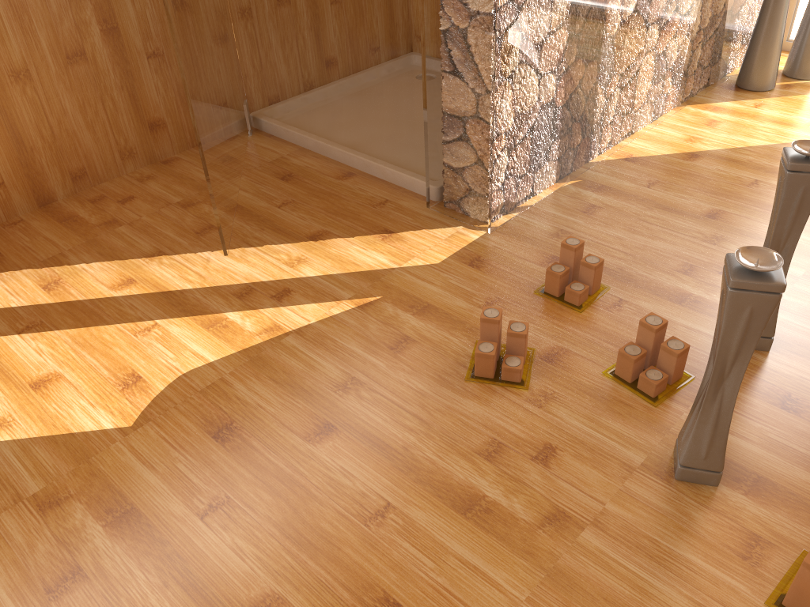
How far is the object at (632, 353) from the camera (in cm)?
150.4
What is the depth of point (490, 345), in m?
1.490
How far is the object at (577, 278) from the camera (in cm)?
177.0
